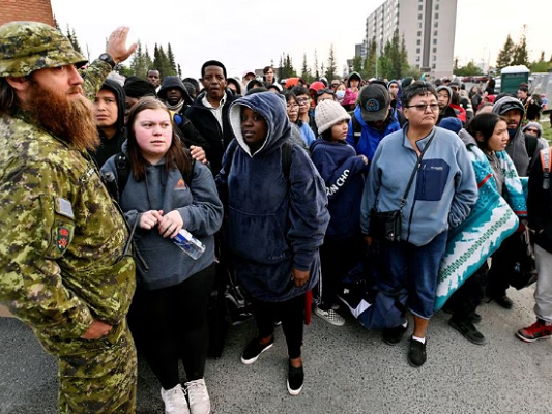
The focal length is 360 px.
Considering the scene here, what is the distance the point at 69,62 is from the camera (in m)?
1.39

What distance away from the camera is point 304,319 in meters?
2.87

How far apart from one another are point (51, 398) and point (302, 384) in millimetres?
1774

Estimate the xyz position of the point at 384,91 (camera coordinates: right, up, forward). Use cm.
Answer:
(116, 123, 381)

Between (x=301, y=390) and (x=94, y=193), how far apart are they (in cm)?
195

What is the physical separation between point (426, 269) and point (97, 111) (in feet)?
8.91

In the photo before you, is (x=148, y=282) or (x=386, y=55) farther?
(x=386, y=55)

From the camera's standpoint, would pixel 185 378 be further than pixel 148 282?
Yes

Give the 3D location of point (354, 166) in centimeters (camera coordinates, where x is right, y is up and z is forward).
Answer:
(66, 34, 299)

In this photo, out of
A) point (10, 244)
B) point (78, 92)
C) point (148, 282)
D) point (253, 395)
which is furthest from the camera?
point (253, 395)

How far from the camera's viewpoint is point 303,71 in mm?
55810

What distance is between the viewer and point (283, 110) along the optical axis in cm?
224

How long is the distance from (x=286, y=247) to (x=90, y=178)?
1307 millimetres

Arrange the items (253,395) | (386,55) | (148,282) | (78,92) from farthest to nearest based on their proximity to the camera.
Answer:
(386,55) → (253,395) → (148,282) → (78,92)

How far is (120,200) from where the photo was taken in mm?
2020

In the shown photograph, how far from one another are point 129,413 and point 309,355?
1453 millimetres

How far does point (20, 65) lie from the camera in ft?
4.25

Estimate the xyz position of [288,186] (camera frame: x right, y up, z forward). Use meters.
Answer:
(0.08, 0.13, 2.33)

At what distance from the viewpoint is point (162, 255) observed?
1990 mm

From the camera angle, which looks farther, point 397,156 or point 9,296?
point 397,156

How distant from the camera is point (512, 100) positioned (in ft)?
11.1

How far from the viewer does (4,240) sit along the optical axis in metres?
1.18

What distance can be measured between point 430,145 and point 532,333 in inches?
71.3
